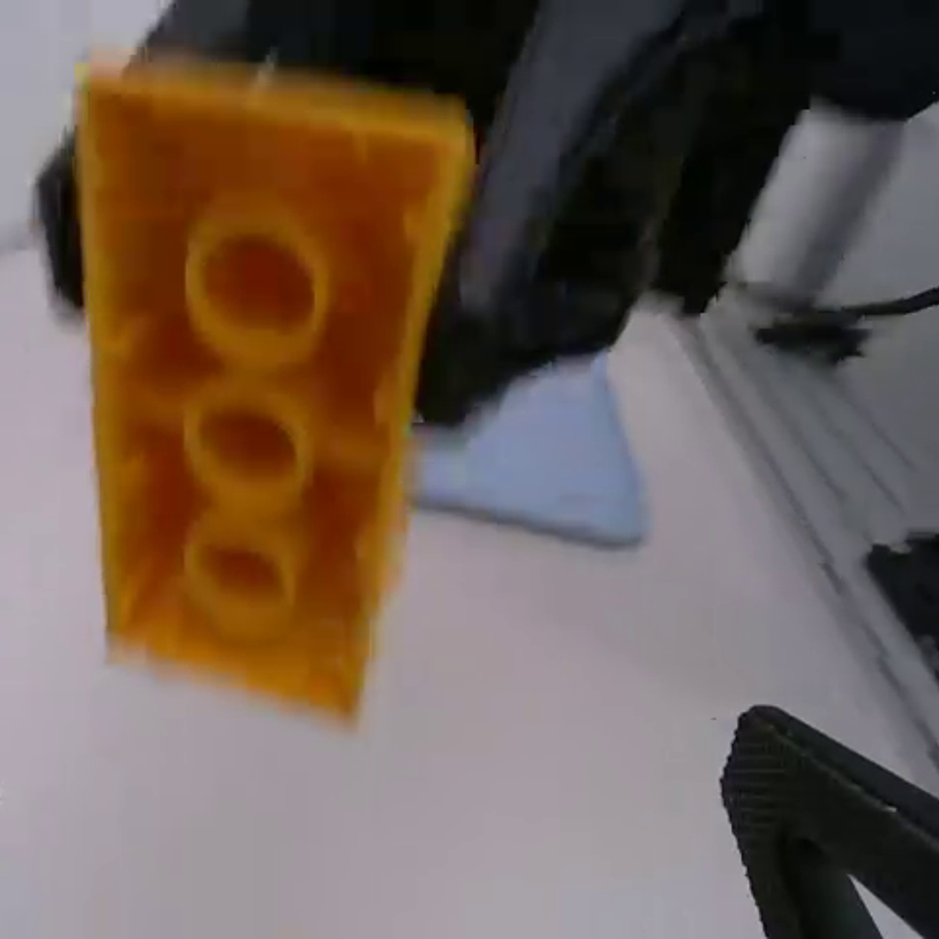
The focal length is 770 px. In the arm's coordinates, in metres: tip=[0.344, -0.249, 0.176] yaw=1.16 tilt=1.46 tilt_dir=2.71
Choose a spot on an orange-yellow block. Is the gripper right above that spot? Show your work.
Orange-yellow block: at (268, 216)
Going straight down, the gripper lands at: (361, 753)
Gap right in the image ≈ -0.015 m
Gap up in the image ≈ 0.005 m
Image right, in the arm's axes = (cos(yaw), sin(yaw)) = (cos(1.16), sin(1.16)) = (0.399, 0.917)
Image up, in the arm's axes = (-sin(yaw), cos(yaw)) = (-0.917, 0.399)
Move = gap right * image right + gap up * image up = -0.015 * (0.399, 0.917) + 0.005 * (-0.917, 0.399) = (-0.011, -0.012) m
Goal = tip + move = (0.344, -0.249) + (-0.011, -0.012) = (0.333, -0.261) m
Distance to move = sqrt((-0.011)^2 + (-0.012)^2) = 0.016 m
Lined up (within 0.02 m)? 0.016 < 0.02, so yes
